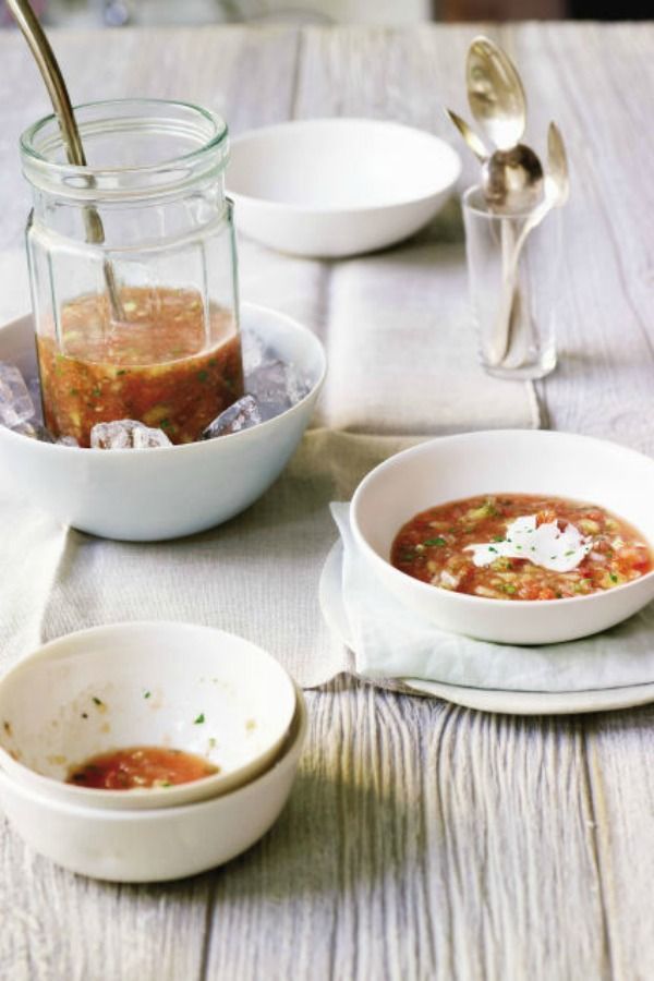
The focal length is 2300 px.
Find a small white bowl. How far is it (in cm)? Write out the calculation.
Location: (338, 184)
Edge pixels: (229, 191), (458, 176)
Size in the image = sqrt((458 - 229)^2 + (191 - 176)^2) = 229 px
Real size ≈ 14.8 cm
Depth = focal length * real size / size in the image = 2300 * 14.8 / 229 = 148.6 cm
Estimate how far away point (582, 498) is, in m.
1.10
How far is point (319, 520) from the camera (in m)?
1.14
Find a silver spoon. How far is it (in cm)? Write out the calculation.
Location: (530, 225)
Edge pixels: (504, 364), (558, 129)
Size in the image = sqrt((558 - 504)^2 + (364 - 129)^2) = 241 px
Real size ≈ 13.3 cm
Depth = focal length * real size / size in the image = 2300 * 13.3 / 241 = 126.9 cm
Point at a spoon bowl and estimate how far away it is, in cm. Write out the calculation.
Location: (495, 93)
Edge pixels: (480, 35), (510, 148)
Size in the image = sqrt((510 - 480)^2 + (148 - 35)^2) = 117 px
Real size ≈ 6.7 cm
Depth = focal length * real size / size in the image = 2300 * 6.7 / 117 = 131.7 cm
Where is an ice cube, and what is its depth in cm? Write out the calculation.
Location: (126, 435)
Edge pixels: (91, 434), (169, 439)
Size in the image = sqrt((169 - 91)^2 + (439 - 434)^2) = 78 px
Real size ≈ 3.7 cm
Depth = focal length * real size / size in the image = 2300 * 3.7 / 78 = 109.1 cm
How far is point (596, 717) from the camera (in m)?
1.00
